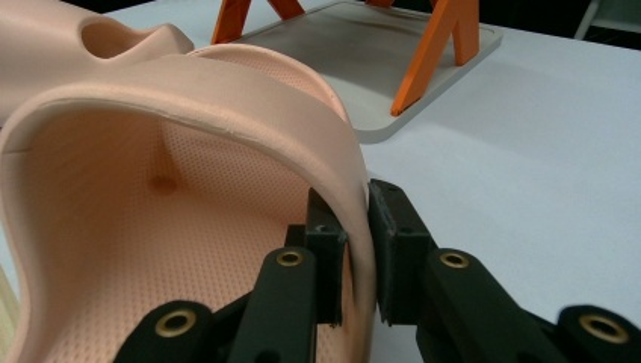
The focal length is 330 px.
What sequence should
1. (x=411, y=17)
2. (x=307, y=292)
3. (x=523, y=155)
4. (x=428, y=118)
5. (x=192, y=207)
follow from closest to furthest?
(x=307, y=292) → (x=192, y=207) → (x=523, y=155) → (x=428, y=118) → (x=411, y=17)

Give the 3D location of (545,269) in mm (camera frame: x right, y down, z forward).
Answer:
(112, 43, 161)

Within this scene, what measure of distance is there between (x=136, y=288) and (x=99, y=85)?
0.264ft

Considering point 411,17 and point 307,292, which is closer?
point 307,292

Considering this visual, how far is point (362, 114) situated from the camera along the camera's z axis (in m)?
0.253

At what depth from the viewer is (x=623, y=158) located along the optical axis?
0.716ft

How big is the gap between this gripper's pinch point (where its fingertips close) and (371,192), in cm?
1.7

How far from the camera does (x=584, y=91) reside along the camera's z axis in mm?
282

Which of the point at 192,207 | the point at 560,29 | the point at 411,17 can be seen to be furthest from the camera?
the point at 560,29

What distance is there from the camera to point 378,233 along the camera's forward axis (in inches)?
3.27

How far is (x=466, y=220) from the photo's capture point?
186 millimetres

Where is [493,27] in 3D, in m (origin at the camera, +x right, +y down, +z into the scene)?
(0.214, -0.191, 0.401)

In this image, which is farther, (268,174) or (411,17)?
(411,17)

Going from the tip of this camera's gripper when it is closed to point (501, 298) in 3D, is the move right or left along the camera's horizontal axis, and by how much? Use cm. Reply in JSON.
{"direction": "right", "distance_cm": 2.2}

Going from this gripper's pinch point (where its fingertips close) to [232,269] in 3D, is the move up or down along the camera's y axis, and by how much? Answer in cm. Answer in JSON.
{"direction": "down", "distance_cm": 3.0}

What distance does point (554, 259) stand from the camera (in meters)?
0.165

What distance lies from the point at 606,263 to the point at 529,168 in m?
0.073

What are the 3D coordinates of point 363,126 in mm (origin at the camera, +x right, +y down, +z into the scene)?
(32, -41, 240)

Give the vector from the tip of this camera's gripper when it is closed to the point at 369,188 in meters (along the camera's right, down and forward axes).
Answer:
(0.006, -0.006, -0.011)

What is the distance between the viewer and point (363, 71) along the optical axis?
1.009 ft

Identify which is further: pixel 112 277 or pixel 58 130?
pixel 112 277

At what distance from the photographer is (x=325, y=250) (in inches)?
2.93

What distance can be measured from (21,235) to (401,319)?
0.104 metres

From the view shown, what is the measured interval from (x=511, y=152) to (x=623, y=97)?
13.8 centimetres

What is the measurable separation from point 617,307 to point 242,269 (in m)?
0.169

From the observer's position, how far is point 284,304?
5.6cm
